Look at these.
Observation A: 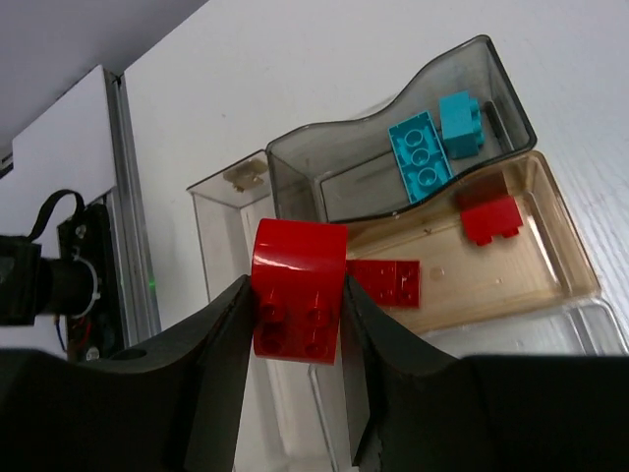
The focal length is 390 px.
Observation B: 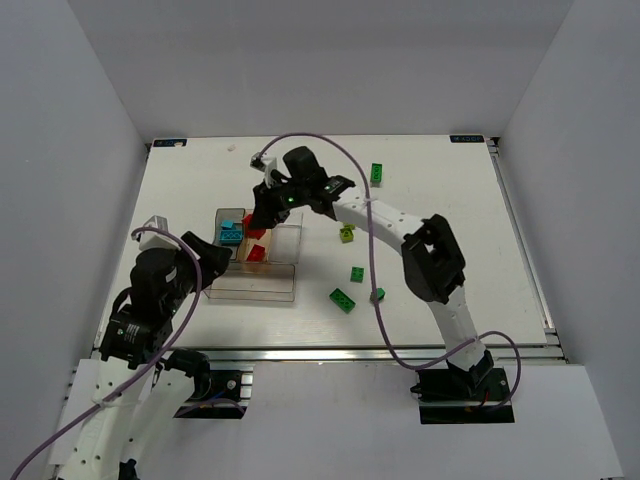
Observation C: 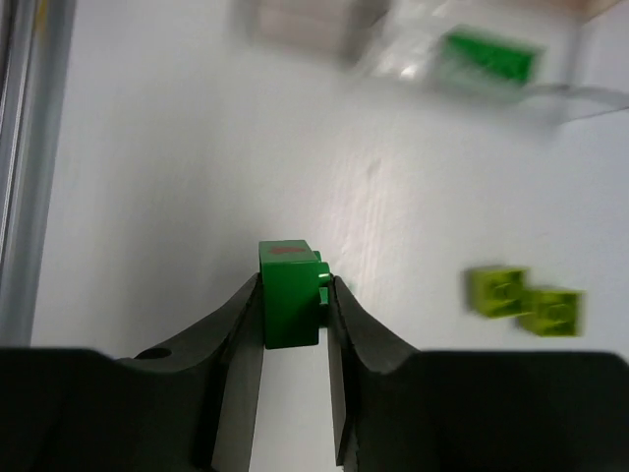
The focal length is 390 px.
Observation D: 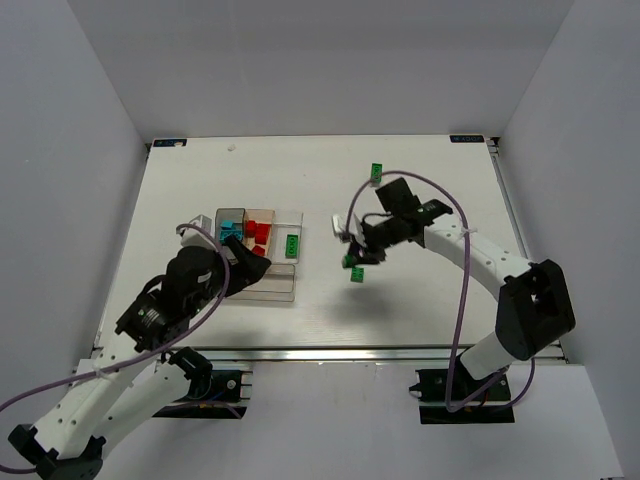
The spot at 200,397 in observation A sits 7.5cm from the camera.
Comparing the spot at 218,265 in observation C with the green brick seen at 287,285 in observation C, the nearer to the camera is the green brick seen at 287,285 in observation C.
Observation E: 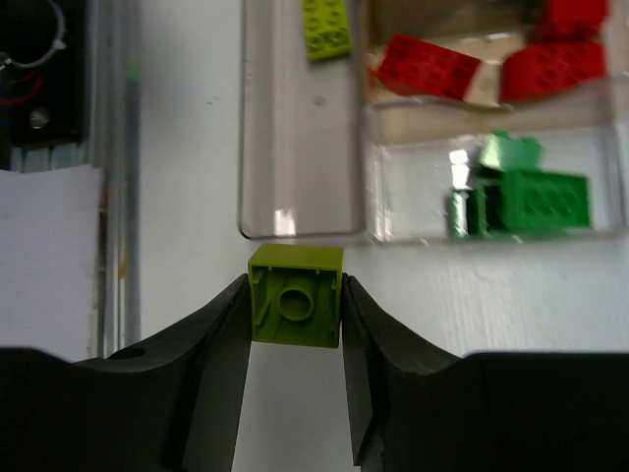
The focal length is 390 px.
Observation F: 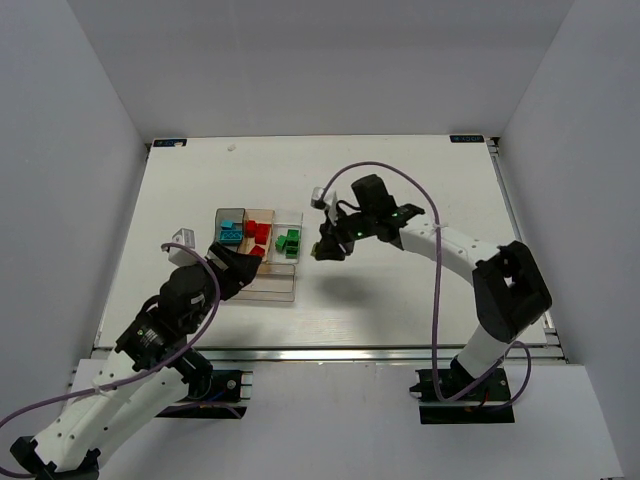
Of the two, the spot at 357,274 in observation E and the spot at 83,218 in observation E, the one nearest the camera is the spot at 357,274 in observation E.
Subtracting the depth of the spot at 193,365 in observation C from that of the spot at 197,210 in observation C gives 19.4cm.
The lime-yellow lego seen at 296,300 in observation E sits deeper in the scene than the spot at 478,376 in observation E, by 10.0cm.
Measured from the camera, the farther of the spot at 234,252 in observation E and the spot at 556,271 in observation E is the spot at 234,252 in observation E.
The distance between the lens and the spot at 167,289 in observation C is 25.9cm.
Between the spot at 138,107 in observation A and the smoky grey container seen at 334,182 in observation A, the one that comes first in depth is the smoky grey container seen at 334,182 in observation A.
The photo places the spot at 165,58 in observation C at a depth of 25.4cm.
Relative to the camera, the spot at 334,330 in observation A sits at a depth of 13.3cm.
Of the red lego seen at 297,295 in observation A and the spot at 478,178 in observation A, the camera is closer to the red lego seen at 297,295 in observation A.
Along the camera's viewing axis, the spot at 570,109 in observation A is 25.1cm out.
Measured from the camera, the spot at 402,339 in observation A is 8.6cm away.
